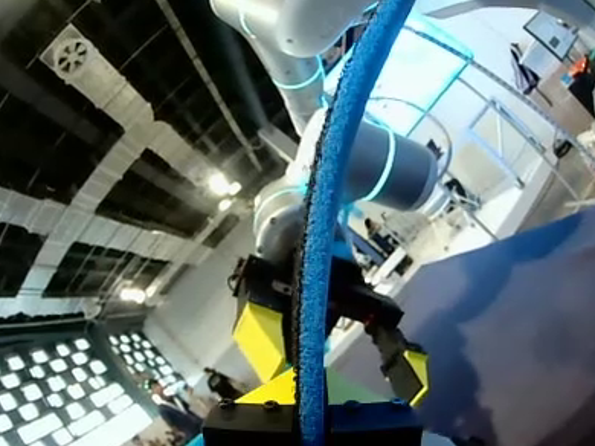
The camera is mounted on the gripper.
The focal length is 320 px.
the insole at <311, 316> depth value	7 centimeters
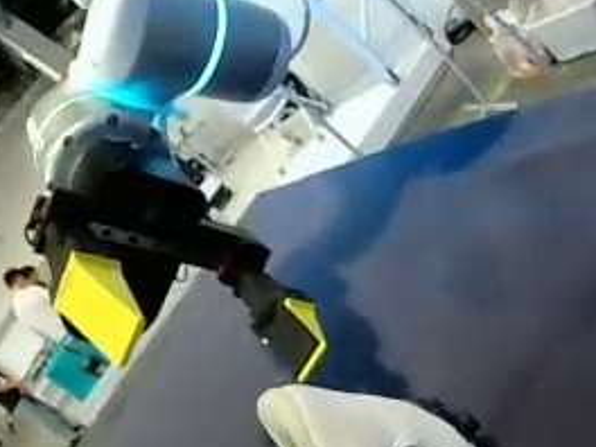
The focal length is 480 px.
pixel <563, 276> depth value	23 centimeters
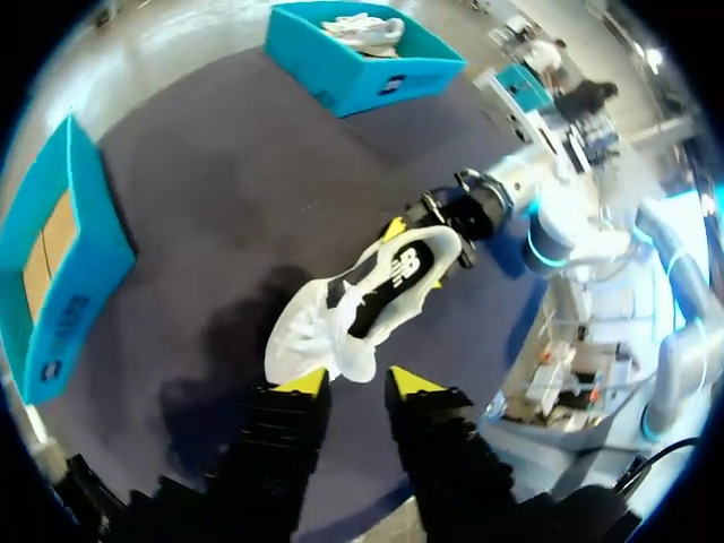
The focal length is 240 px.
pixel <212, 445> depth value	24 centimeters
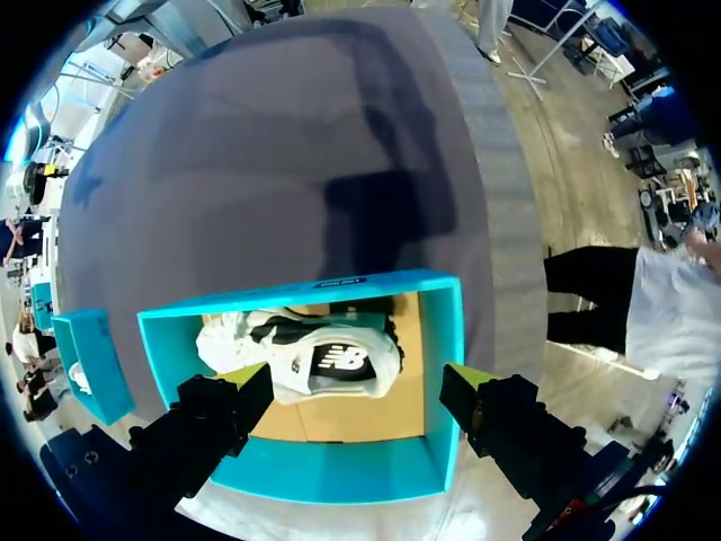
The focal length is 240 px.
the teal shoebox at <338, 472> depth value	27 centimeters
